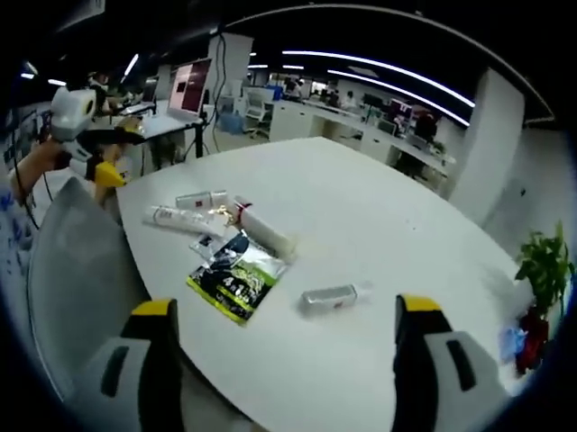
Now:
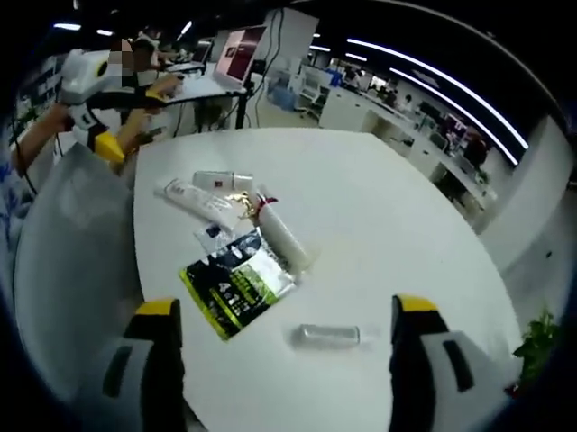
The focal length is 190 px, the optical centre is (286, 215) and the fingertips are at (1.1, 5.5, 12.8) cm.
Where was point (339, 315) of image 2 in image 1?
[332, 281]
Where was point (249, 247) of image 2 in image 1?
[239, 246]
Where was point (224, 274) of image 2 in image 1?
[226, 272]
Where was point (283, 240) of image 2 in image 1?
[266, 234]
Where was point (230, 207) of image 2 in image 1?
[214, 219]
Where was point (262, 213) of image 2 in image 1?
[243, 217]
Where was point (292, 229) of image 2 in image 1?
[271, 223]
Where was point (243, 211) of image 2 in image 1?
[226, 220]
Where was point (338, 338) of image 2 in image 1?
[338, 298]
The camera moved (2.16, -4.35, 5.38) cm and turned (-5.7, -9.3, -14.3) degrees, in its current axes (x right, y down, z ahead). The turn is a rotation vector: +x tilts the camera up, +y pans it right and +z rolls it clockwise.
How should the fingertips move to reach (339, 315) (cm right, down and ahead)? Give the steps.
In image 1: (332, 281)
Lens distortion: too large to triangulate
Depth ~ 24.6 cm
Right of the camera ~ 7.8 cm
Down from the camera ~ 14.9 cm
From the fingertips = (right, down, depth) - fingertips = (7.8, 14.9, 24.6) - (1.1, 5.5, 12.8) = (6.7, 9.4, 11.8) cm
Between the fingers? no
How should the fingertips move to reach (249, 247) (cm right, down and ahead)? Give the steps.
In image 1: (239, 246)
Lens distortion: small
Corrected for the turn = (239, 246) rotated by (5.7, 9.3, 14.3) degrees = (267, 218)
Disparity in y = 218 - 247 = -29 px
Pixels from centre = 218 - 215 = 3 px
Depth = (focal length * move down - pixels from centre * move ahead) / disparity = (190 * (-4.35) - 3 * 5.38) / (-29) = (-826.5 - 16.14) / (-29) = -842.64 / (-29) = 29.1 cm
Right of the camera ~ -5.9 cm
Down from the camera ~ 5.0 cm
From the fingertips = (right, down, depth) - fingertips = (-5.9, 5.0, 29.1) - (1.1, 5.5, 12.8) = (-7.0, -0.5, 16.3) cm
Between the fingers? no
